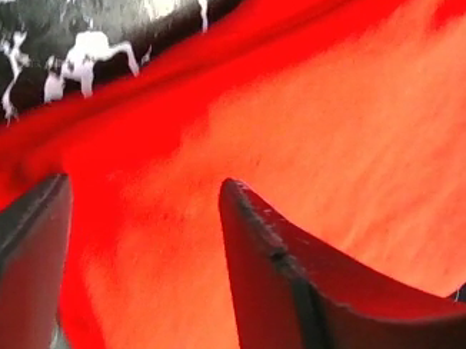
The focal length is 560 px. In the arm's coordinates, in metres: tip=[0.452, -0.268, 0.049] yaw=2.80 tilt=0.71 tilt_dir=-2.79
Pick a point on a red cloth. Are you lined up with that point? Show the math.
Red cloth: at (363, 90)
Spot straight below the gripper: (124, 174)
Offset right in the picture ≈ 0.098 m
Offset up in the picture ≈ 0.006 m
Picture right, in the arm's axes = (cos(yaw), sin(yaw)) = (cos(2.80), sin(2.80)) = (-0.942, 0.335)
Picture up, in the arm's axes = (-sin(yaw), cos(yaw)) = (-0.335, -0.942)
Move = offset right × picture right + offset up × picture up = 0.098 × (-0.942, 0.335) + 0.006 × (-0.335, -0.942) = (-0.094, 0.027) m
Goal = tip + move = (0.452, -0.268) + (-0.094, 0.027) = (0.358, -0.241) m
Distance to move = √((-0.094)² + 0.027²) = 0.098 m
Lined up (within 0.02 m)? 0.098 ≥ 0.02, so no
